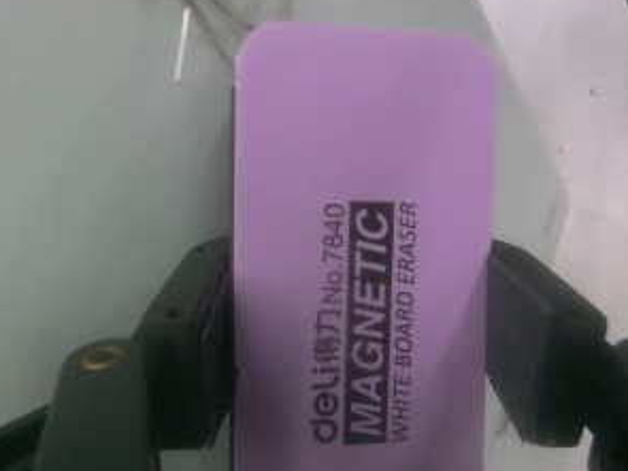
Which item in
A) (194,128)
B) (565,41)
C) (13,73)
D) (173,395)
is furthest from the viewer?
(565,41)

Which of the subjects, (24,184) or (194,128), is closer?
(24,184)

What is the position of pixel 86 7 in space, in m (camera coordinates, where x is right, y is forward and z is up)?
(-0.048, 0.098, 0.048)

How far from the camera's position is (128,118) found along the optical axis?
0.11 m

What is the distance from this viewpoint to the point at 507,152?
0.19 meters

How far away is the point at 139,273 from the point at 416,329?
0.07 meters

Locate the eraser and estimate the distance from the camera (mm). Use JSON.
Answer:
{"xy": [369, 275], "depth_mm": 85}

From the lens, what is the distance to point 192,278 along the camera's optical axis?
81 mm

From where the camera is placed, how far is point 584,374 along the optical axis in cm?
7.0

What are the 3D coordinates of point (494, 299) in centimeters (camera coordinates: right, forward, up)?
(3.4, 8.6, -1.2)

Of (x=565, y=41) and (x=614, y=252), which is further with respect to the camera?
(x=565, y=41)

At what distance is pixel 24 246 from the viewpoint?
0.312ft

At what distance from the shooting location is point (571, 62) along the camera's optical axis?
292 mm

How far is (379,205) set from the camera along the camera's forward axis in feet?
0.28

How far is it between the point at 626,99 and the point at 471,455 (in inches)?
10.32

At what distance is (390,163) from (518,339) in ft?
0.12

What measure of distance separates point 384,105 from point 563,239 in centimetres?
19.2

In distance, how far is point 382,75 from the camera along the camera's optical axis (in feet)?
0.28
